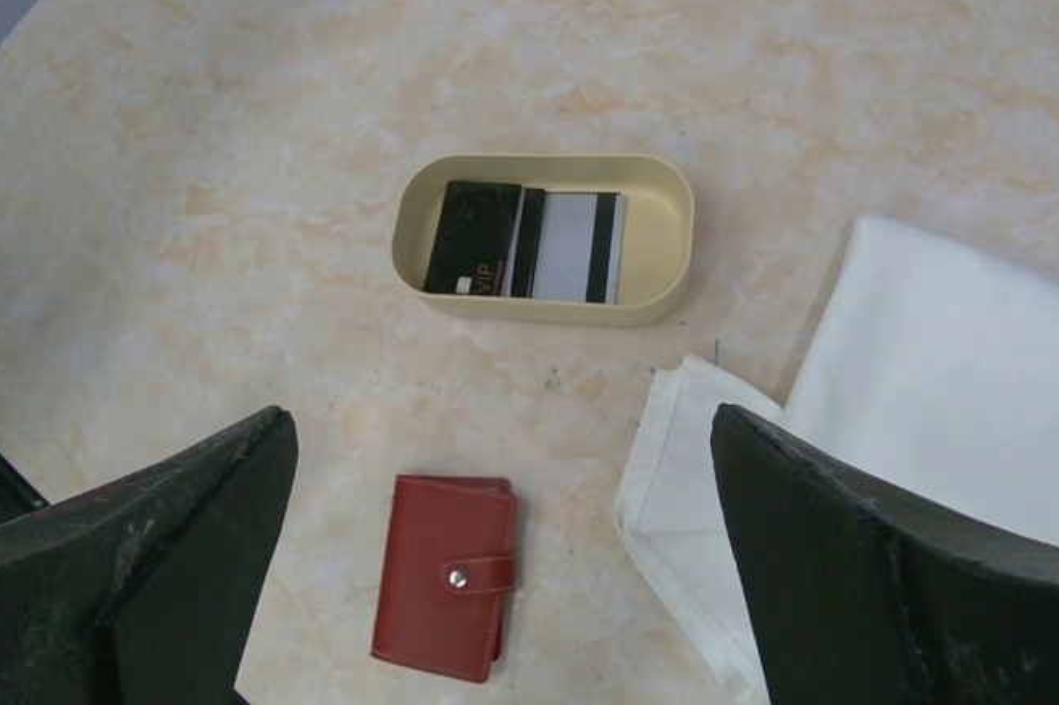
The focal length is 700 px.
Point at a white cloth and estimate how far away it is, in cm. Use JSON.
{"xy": [975, 389], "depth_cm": 36.5}
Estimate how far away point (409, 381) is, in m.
0.46
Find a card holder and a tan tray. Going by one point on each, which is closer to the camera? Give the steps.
Card holder: pixel (447, 583), depth ≈ 39.7 cm
Tan tray: pixel (643, 176), depth ≈ 45.2 cm
Compare the depths: 39.7 < 45.2
Closer to the camera: card holder
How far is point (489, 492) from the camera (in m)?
0.41
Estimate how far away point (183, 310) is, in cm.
52.3
